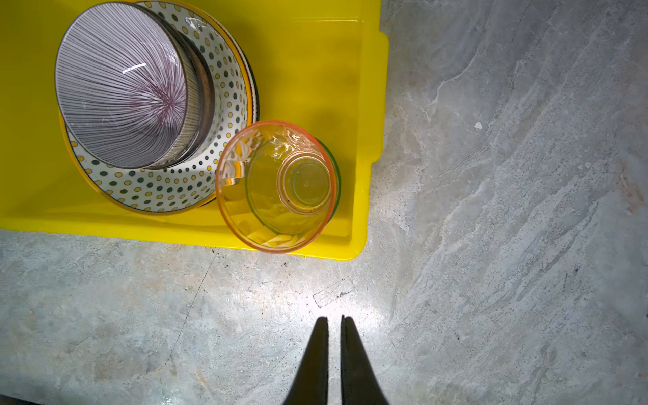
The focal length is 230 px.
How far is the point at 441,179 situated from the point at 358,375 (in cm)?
24.5

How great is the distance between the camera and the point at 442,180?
0.267 m

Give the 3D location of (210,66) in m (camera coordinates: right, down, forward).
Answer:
(-0.135, -0.137, 0.251)

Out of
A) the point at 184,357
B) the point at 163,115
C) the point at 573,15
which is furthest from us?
the point at 184,357

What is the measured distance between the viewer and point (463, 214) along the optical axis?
267 millimetres

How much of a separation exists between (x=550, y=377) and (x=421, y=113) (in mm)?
332

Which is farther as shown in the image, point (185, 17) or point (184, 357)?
point (184, 357)

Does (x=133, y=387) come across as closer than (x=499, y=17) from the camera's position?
No

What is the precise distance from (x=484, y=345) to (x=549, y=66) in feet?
1.007

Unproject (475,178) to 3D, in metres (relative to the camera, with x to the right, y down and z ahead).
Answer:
(0.164, -0.023, 0.262)

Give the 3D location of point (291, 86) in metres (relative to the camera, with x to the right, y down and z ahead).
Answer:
(-0.050, -0.126, 0.272)

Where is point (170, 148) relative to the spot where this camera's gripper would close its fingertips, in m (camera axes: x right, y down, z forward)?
(-0.123, -0.087, 0.079)

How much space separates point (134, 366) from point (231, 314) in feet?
0.575

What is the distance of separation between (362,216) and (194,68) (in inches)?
6.79

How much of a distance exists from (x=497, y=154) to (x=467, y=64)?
0.327 ft

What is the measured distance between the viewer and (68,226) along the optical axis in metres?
0.212

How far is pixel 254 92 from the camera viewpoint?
23.1 cm

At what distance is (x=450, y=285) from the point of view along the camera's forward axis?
275 millimetres

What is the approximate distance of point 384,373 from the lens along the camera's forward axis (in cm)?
29.3

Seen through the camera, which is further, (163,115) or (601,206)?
(601,206)

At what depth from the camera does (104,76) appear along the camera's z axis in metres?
0.196

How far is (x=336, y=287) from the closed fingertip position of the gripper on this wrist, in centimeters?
20.4

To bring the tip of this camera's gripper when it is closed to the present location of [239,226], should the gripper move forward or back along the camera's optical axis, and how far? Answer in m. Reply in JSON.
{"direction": "forward", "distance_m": 0.071}

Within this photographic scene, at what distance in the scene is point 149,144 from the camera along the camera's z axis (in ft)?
0.693

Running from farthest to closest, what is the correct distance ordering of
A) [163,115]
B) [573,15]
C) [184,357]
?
1. [184,357]
2. [573,15]
3. [163,115]

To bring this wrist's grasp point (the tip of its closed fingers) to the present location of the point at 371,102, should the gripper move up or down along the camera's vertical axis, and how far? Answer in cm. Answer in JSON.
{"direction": "up", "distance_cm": 12.0}

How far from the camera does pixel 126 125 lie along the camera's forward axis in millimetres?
210
